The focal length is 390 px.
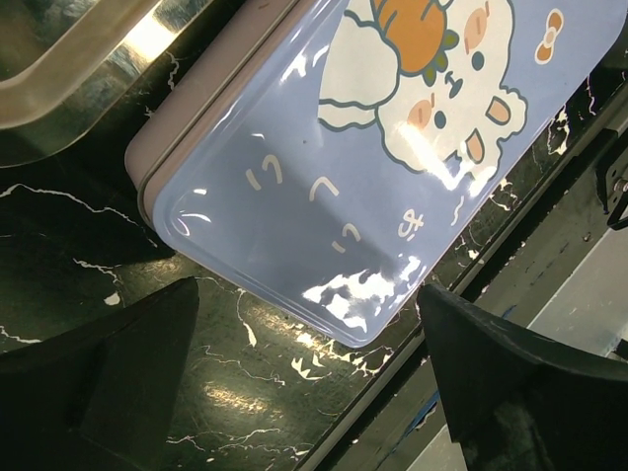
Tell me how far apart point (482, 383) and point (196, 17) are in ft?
0.44

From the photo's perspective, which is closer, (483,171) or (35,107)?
(35,107)

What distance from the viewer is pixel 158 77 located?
130 millimetres

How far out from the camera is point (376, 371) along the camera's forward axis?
0.29 meters

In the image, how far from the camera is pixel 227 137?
3.86 inches

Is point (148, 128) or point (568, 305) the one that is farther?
point (568, 305)

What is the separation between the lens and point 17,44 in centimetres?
10.8

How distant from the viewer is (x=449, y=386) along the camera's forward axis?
0.12 m

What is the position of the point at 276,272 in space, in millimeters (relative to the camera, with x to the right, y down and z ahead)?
(-12, 12, 125)

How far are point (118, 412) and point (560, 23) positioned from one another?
0.648ft

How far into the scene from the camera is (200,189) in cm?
9.9

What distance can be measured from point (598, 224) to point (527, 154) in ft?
0.58

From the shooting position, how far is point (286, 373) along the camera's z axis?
0.23 m

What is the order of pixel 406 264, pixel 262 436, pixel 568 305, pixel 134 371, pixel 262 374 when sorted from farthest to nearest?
pixel 568 305, pixel 262 436, pixel 262 374, pixel 406 264, pixel 134 371

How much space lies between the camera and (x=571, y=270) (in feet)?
1.28

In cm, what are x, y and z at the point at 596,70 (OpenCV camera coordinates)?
(19.9, -11.6, 26.9)

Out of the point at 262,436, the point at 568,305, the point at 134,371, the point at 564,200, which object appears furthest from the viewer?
the point at 568,305

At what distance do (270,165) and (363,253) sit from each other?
5.4cm

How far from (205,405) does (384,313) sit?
115 millimetres

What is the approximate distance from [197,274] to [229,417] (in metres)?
0.10

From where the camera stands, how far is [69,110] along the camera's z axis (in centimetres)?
11.2

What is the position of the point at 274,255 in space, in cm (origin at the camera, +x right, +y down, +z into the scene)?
(-1.3, 0.6, 12.1)

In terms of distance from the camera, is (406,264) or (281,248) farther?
(406,264)
